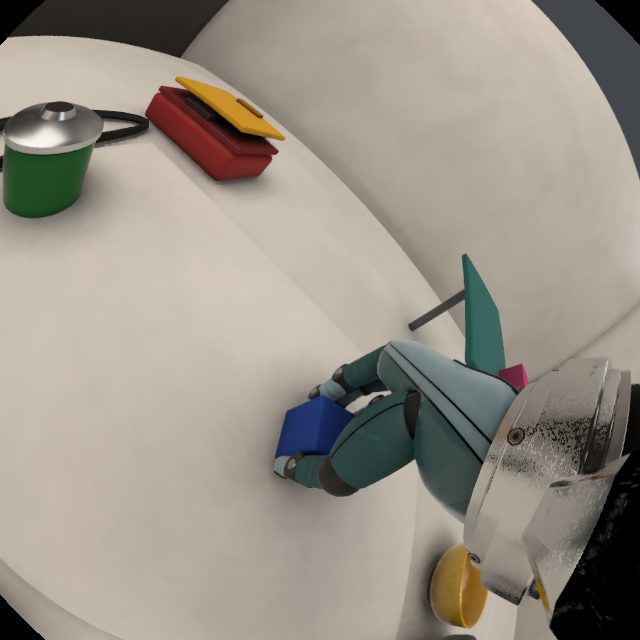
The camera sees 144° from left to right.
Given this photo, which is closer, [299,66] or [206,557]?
[206,557]

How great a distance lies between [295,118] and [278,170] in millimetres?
691

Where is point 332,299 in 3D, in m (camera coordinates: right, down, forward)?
(0.014, -0.023, 0.284)

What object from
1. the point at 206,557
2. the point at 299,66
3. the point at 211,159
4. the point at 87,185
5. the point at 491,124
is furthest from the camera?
the point at 299,66

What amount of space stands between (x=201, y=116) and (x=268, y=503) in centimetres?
34.7

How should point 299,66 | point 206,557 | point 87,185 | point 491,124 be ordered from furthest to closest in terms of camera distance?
point 299,66, point 491,124, point 87,185, point 206,557

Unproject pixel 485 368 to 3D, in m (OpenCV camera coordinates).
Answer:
(0.168, 0.049, 0.217)

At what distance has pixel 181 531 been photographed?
71mm

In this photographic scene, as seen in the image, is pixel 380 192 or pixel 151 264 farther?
pixel 380 192

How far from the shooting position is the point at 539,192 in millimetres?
694

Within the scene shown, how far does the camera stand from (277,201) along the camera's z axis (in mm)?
323

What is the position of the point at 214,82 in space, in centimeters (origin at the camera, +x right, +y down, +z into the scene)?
(-36.3, -81.7, 54.5)

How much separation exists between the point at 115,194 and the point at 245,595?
25.7 centimetres

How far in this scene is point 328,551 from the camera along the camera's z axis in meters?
0.108

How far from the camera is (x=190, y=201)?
7.29 inches

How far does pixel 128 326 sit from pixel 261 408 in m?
0.088

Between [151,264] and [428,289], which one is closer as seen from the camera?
[151,264]

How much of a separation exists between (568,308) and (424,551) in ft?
4.761

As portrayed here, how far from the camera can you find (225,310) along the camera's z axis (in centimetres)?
15.9

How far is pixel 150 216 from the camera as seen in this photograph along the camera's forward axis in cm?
14.5

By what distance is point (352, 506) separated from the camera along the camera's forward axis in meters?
0.142

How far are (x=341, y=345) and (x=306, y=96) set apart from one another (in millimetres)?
1064

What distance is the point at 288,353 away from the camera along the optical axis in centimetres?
18.2
